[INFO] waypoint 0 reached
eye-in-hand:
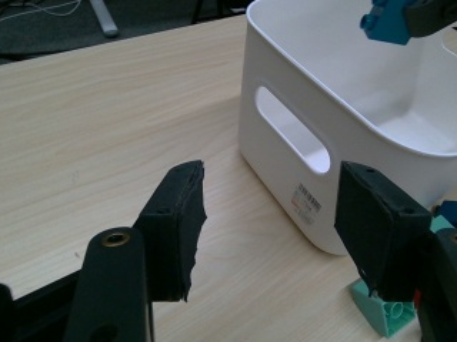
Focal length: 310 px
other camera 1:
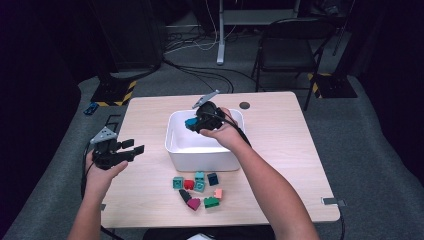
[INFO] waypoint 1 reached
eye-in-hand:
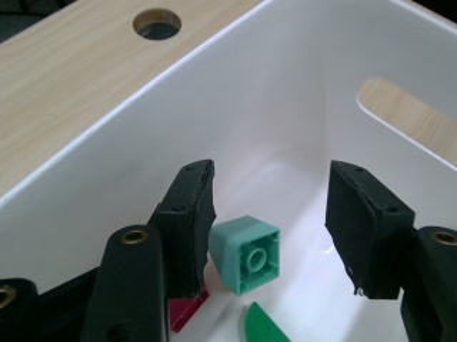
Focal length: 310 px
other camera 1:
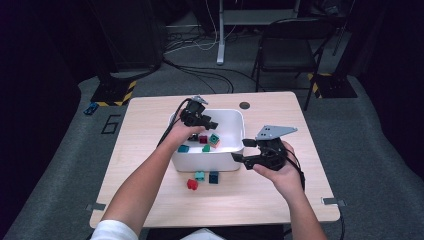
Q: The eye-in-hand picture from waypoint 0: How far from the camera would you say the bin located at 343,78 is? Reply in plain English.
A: Close to 37.1 centimetres.
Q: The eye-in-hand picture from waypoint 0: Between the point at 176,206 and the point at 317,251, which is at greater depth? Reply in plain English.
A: My answer is the point at 317,251.
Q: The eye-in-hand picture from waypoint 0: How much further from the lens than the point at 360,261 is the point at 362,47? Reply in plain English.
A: Looks like 26.2 centimetres.
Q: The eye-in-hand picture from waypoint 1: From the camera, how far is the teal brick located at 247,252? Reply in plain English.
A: Around 17.0 centimetres.
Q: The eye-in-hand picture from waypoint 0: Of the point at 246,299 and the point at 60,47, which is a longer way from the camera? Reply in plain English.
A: The point at 60,47.
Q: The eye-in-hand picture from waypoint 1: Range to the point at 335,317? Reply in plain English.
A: That's 20.6 centimetres.
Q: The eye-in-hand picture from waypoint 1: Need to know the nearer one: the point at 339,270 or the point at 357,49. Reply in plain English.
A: The point at 357,49, I think.
